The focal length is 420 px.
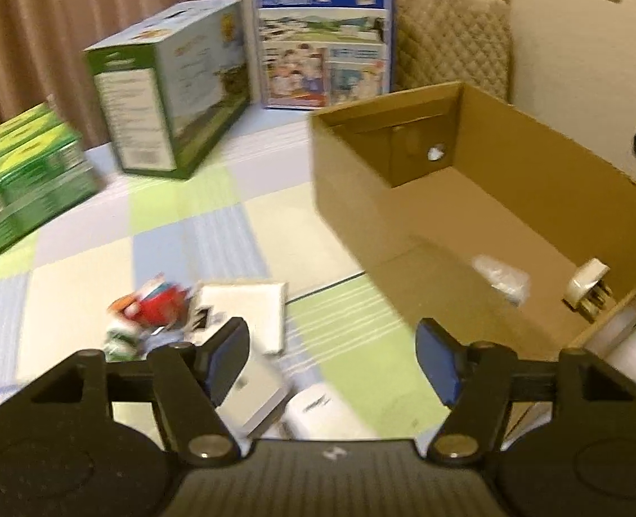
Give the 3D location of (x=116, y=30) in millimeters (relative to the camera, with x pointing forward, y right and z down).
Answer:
(1159, -696, -754)

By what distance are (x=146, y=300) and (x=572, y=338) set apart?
0.40 meters

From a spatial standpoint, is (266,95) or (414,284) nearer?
(414,284)

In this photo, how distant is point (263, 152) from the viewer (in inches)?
23.71

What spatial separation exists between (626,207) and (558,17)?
2.213 ft

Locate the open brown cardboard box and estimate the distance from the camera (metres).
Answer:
(504, 204), 0.486 metres

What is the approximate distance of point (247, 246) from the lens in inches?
18.18

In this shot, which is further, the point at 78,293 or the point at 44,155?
the point at 44,155

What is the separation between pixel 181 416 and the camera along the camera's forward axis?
0.236 ft

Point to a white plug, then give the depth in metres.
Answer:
(591, 285), 0.340 metres

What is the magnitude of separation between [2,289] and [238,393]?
35.9cm

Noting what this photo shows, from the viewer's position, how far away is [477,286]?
245 millimetres

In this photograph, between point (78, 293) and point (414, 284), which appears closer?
point (414, 284)

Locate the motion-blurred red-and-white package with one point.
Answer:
[152, 311]

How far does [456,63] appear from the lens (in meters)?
0.78

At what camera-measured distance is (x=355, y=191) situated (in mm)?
366

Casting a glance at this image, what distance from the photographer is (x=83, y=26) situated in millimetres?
1091

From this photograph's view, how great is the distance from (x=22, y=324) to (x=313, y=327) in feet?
1.06

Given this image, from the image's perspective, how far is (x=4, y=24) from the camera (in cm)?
91.0

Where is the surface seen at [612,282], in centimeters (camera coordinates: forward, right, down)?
(35.7, 30.2, 3.1)
